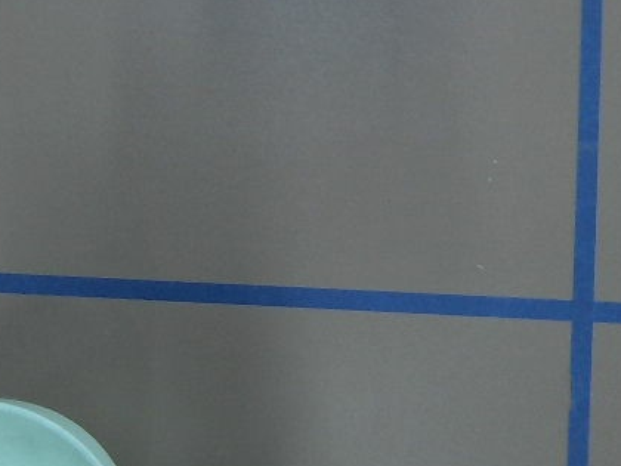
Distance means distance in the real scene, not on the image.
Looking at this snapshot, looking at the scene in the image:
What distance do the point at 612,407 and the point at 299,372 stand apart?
151 millimetres

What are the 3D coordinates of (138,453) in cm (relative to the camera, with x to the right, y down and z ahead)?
(-8.5, 10.9, 33.5)

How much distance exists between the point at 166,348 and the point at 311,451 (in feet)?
0.285

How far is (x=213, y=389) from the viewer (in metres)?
0.335

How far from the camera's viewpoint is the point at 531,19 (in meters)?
0.339

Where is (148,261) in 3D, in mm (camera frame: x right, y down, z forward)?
(-80, 14, 334)

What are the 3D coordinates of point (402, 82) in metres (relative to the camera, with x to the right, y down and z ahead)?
(0.045, -0.074, 0.337)

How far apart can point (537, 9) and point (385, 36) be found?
7.5cm

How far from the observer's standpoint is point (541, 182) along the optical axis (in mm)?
339

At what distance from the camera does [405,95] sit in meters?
0.337

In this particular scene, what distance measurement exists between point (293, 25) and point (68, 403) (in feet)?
0.716

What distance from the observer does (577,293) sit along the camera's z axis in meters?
0.340

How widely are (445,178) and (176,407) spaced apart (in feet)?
0.569

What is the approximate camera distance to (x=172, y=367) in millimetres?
334

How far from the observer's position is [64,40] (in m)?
0.332

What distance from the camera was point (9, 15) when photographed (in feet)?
1.088

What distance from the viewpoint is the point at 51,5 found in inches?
13.08

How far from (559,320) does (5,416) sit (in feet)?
0.861
